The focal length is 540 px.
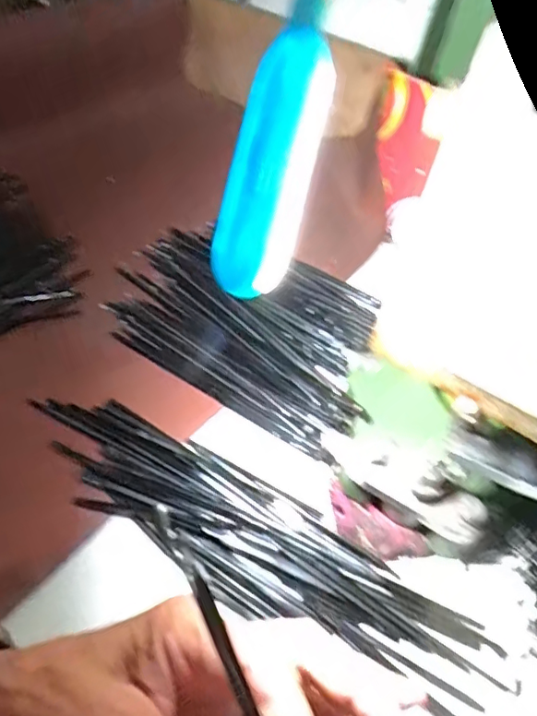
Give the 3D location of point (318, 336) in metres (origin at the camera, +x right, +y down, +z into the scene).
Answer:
(0.038, -0.016, 0.406)

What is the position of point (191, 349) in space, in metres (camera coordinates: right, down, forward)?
(-0.057, -0.006, 0.400)

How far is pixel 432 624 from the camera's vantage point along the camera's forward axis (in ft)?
0.968

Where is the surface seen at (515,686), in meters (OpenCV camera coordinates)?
(0.126, 0.168, 0.278)

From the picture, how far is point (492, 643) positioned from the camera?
0.958 ft

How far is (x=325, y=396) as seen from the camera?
36.8cm

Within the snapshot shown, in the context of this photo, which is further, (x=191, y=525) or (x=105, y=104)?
(x=105, y=104)

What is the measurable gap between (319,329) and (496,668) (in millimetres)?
235

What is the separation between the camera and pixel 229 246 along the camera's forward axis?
0.533 ft

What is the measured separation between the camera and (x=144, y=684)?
0.179 m

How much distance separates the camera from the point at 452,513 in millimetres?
298

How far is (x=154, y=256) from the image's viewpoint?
455mm

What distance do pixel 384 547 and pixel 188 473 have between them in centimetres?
12.3

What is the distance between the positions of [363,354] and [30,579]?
9.91 inches

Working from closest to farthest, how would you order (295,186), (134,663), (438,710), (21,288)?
(295,186)
(134,663)
(438,710)
(21,288)

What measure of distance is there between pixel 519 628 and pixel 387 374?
17.2cm

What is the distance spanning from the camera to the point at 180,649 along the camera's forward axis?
0.601 feet

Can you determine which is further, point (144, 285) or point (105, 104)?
point (105, 104)

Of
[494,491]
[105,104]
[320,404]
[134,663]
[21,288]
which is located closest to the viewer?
[134,663]

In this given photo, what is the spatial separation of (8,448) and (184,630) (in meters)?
0.212

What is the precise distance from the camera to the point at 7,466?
34.2cm

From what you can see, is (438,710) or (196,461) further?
(196,461)

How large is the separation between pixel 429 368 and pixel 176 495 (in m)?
0.173
